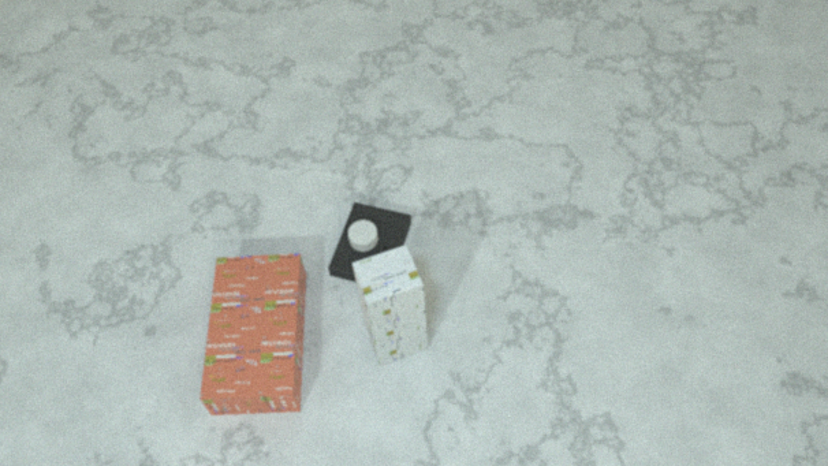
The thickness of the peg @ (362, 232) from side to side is 3.9cm.
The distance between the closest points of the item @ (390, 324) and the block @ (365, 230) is 4.3cm.
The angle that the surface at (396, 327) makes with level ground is 90°.
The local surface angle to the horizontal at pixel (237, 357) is 0°.
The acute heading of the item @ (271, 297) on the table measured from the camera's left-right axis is 88°.
